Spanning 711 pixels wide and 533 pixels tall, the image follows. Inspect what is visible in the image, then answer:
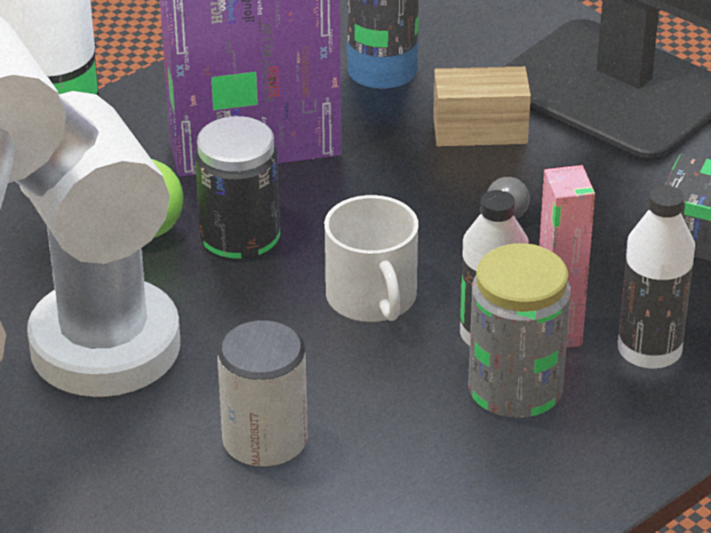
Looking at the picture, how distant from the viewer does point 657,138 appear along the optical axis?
7.302 feet

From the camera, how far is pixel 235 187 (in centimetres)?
202.9

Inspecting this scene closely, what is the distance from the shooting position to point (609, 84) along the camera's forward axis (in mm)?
2301

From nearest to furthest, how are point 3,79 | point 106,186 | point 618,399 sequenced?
point 3,79, point 106,186, point 618,399

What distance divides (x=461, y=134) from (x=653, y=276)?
0.387 metres

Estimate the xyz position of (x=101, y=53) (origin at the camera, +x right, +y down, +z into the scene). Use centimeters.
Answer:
(-46.1, -38.6, 393.7)

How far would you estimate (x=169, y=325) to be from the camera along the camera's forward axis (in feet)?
6.435

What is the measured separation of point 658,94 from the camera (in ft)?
7.501

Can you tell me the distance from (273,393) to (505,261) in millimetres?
233

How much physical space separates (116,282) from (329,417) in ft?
0.729

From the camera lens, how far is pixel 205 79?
2126mm

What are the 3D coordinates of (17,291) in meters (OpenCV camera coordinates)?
(-0.320, 0.024, 2.054)

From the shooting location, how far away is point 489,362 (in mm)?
1881

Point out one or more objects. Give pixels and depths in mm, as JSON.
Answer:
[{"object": "block", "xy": [481, 106], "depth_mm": 2204}, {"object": "jar", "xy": [237, 187], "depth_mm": 2029}]

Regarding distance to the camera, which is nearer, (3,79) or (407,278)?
(3,79)

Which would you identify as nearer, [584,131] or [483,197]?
[483,197]

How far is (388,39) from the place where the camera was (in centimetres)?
227.6

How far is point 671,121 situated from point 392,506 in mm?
622
